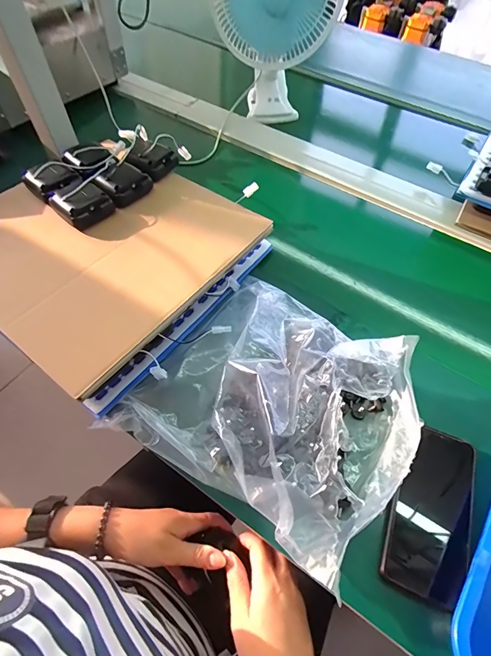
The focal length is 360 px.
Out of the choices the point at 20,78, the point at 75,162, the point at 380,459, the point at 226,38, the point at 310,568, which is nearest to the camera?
the point at 310,568

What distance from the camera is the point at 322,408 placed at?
325mm

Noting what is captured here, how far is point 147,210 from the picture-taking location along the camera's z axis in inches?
20.73

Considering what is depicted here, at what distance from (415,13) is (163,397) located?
6.642 ft

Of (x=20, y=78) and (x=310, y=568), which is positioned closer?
(x=310, y=568)

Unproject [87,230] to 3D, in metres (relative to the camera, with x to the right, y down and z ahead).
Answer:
(-0.222, -0.136, 0.501)

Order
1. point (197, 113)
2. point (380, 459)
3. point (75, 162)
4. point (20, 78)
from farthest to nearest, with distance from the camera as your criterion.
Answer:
point (197, 113) > point (75, 162) > point (20, 78) > point (380, 459)

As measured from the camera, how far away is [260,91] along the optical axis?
76.6cm

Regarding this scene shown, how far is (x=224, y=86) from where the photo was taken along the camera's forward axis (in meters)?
2.138

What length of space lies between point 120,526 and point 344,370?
0.889 ft

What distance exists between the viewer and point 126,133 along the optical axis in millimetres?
589

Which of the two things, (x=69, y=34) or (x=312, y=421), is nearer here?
(x=312, y=421)

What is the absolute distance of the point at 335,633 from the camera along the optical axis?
98.7 centimetres

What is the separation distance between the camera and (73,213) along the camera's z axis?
47.1 cm

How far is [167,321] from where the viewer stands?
0.413 meters

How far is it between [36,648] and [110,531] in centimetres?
15.2

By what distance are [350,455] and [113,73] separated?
87.1 cm

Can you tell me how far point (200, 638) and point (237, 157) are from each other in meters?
0.703

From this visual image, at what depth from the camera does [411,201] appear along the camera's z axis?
0.685 m

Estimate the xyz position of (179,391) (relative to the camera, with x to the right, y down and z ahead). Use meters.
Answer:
(-0.077, 0.073, 0.414)

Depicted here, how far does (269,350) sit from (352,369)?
0.098m

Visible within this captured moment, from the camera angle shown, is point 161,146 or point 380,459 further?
point 161,146

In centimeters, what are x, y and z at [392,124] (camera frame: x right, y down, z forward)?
(93.5, -129.8, 227.7)
